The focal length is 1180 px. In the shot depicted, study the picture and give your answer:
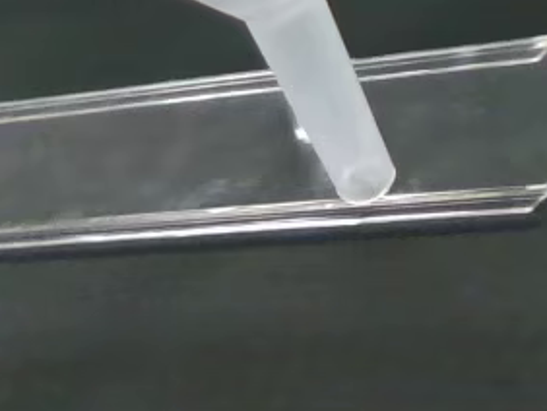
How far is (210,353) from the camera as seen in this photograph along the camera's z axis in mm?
432

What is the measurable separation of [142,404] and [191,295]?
5.3 centimetres

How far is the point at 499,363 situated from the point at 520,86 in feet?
0.474

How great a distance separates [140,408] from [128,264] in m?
0.078

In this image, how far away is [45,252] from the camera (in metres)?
0.500

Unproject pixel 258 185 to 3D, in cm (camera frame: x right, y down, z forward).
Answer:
(-0.6, -0.8, 49.3)

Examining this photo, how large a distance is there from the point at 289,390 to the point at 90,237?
13.0 centimetres

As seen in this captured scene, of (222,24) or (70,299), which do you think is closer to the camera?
(70,299)

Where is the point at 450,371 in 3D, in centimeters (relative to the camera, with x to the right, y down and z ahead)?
(5.9, 5.6, 39.9)

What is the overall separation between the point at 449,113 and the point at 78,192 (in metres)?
0.163

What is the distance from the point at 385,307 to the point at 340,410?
48 mm

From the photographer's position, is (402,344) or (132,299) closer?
(402,344)

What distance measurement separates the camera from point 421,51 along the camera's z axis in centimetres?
53.6

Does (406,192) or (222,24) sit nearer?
(406,192)

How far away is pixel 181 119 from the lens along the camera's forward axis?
543 mm

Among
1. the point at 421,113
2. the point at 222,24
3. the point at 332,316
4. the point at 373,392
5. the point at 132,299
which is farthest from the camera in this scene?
the point at 222,24

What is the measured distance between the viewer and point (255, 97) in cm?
53.9

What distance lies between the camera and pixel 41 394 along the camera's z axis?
1.438 feet

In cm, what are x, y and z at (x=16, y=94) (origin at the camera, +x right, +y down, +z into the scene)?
(-13.1, -5.7, 60.0)

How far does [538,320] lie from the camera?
1.334 feet

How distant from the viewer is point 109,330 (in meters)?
0.455

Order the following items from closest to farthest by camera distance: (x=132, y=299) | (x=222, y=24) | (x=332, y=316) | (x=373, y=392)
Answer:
1. (x=373, y=392)
2. (x=332, y=316)
3. (x=132, y=299)
4. (x=222, y=24)

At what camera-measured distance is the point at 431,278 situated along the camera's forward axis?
433 mm
